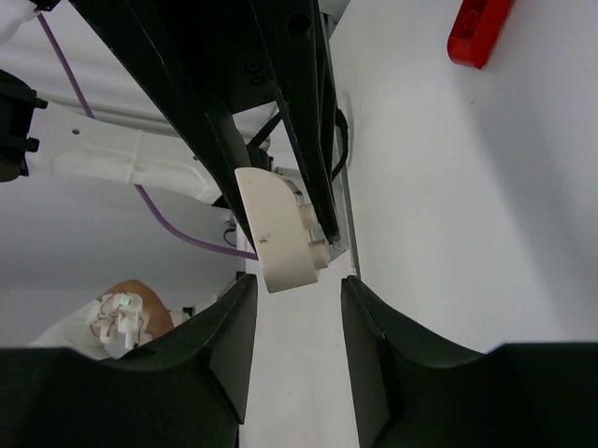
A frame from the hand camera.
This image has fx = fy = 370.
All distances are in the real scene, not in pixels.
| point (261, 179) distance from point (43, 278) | 1.925 metres |
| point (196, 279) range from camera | 1.858 metres |
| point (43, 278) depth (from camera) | 1.643 metres |
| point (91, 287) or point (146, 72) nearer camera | point (146, 72) |
